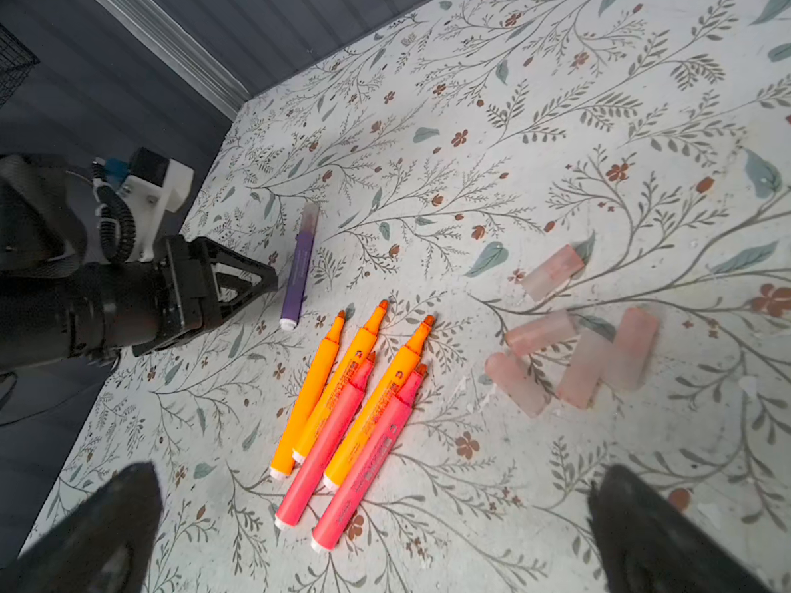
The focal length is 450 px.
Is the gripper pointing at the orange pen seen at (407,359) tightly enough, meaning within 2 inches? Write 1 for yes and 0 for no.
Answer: 0
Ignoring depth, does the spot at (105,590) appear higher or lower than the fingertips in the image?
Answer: The spot at (105,590) is lower in the image.
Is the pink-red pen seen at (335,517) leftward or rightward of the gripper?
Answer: Left!
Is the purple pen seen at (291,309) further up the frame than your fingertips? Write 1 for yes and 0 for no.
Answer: 1.
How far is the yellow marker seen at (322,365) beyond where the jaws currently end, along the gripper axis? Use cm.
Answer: The yellow marker seen at (322,365): 20.7 centimetres.
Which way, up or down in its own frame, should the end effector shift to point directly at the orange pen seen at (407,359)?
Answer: To aim directly at the orange pen seen at (407,359), the end effector must shift, in its own frame, down.
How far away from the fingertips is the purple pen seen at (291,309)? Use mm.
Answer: 327 millimetres from the fingertips.
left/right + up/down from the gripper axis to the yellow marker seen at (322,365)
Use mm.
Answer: Aligning the claw with the yellow marker seen at (322,365) in the gripper frame takes 47 millimetres to the left and 150 millimetres down.
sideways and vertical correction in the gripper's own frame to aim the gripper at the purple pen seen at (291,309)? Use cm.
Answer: The alignment correction needed for the purple pen seen at (291,309) in gripper coordinates is 8.5 centimetres to the left and 15.0 centimetres down.
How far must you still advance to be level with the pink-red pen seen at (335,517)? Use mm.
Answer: The pink-red pen seen at (335,517) is 110 millimetres ahead.
